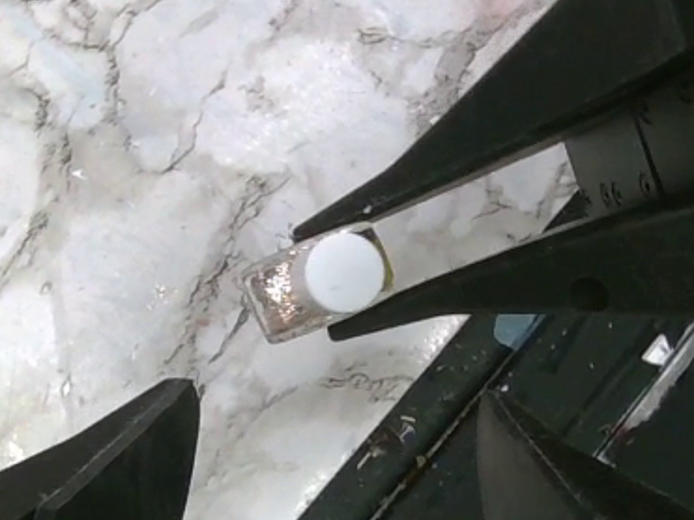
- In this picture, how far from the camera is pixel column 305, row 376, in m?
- The depth is 0.330m.
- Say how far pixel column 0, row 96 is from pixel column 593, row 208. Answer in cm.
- ~25.6cm
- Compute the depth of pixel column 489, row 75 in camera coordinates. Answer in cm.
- About 14.9cm.
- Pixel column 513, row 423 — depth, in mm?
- It's roughly 117mm from the lens.
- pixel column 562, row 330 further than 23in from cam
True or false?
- False
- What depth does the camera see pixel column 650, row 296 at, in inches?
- Its depth is about 5.2in.
